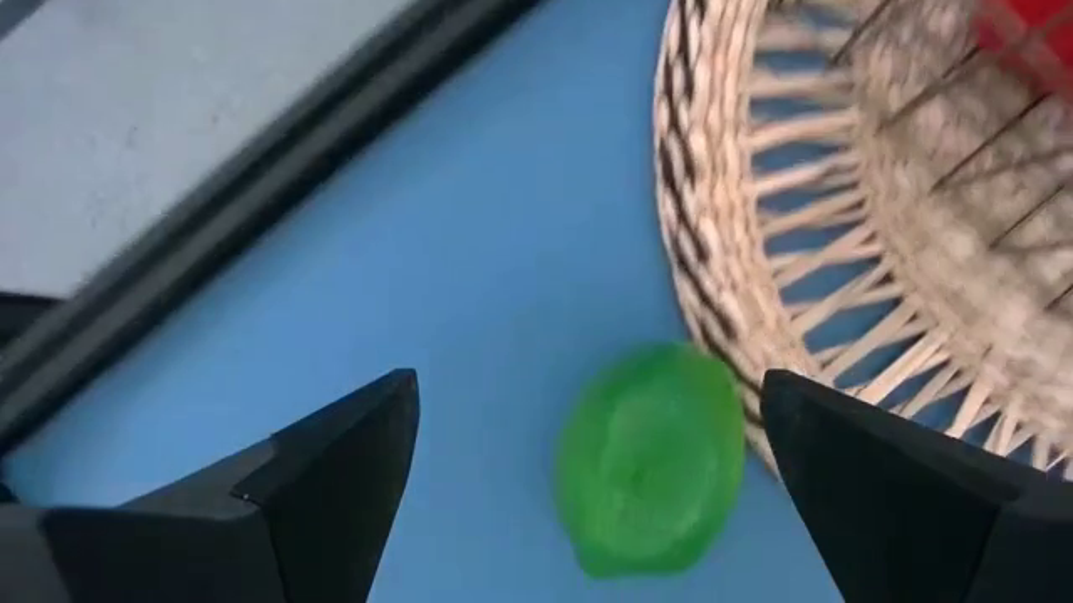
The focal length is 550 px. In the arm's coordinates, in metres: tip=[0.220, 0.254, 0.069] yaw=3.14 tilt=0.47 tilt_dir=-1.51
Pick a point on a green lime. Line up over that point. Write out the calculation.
Green lime: pixel (651, 456)
Where the gripper would land: (581, 392)
Error right in the picture ≈ 0.019 m
Error up in the picture ≈ -0.017 m
Picture right, in the arm's axes = (cos(yaw), sin(yaw)) = (cos(3.14), sin(3.14)) = (-1.000, 0.002)
Picture up, in the arm's axes = (-sin(yaw), cos(yaw)) = (-0.002, -1.000)
Move = error right × picture right + error up × picture up = 0.019 × (-1.000, 0.002) + (-0.017) × (-0.002, -1.000) = (-0.019, 0.017) m
New position = tip + move = (0.220, 0.254) + (-0.019, 0.017) = (0.201, 0.271) m
Length of the move = √((-0.019)² + 0.017²) = 0.025 m
Already lined up (within 0.02 m)? 0.025 ≥ 0.02, so no
